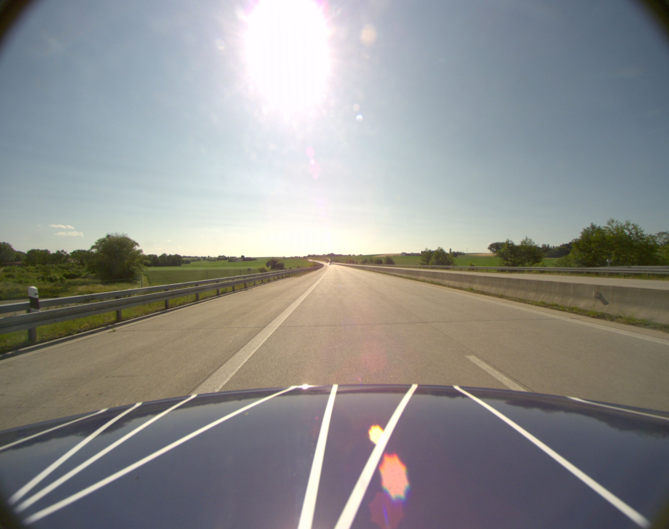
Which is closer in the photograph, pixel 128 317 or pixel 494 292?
pixel 128 317

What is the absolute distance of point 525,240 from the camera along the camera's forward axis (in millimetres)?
32687

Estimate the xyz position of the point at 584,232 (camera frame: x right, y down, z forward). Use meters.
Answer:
(24.91, -3.43, 23.49)

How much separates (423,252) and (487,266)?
102 ft

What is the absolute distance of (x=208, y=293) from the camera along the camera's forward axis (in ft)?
43.6

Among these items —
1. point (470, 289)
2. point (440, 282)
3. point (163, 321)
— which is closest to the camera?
point (163, 321)

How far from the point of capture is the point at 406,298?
10.6 m

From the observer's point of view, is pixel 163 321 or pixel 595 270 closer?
pixel 163 321

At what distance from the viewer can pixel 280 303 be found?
1023 centimetres

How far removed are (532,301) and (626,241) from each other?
2307 cm

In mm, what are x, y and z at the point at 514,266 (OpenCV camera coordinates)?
(24481, -37, 32140)

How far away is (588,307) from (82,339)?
1307 centimetres

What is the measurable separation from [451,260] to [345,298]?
50.9 metres

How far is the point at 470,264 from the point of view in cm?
4316

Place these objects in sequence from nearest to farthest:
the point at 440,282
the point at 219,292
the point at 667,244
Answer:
the point at 219,292 < the point at 440,282 < the point at 667,244

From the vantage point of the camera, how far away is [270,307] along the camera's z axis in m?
9.44

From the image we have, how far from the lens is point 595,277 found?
1868 centimetres

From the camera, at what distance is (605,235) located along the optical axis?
21.3 m

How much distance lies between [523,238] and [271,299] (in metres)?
36.7

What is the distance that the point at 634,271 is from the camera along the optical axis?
54.3 ft

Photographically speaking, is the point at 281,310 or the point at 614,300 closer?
the point at 614,300

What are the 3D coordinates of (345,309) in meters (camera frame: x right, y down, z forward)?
(0.35, 1.53, 8.53)

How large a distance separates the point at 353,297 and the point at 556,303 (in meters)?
7.14
